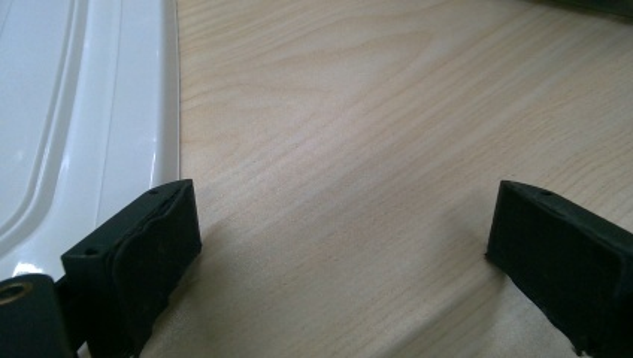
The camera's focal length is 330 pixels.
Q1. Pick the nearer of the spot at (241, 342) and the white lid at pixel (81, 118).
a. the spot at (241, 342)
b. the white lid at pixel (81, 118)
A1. a. the spot at (241, 342)

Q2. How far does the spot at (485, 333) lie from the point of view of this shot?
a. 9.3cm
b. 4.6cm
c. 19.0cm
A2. a. 9.3cm

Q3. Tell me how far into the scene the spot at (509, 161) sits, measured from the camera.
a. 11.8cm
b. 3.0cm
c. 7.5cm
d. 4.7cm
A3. a. 11.8cm

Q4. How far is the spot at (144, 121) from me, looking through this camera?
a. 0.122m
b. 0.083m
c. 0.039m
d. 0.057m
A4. a. 0.122m

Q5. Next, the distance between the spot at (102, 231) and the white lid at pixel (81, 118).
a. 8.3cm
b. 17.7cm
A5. a. 8.3cm

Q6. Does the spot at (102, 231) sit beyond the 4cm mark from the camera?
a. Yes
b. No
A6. a. Yes

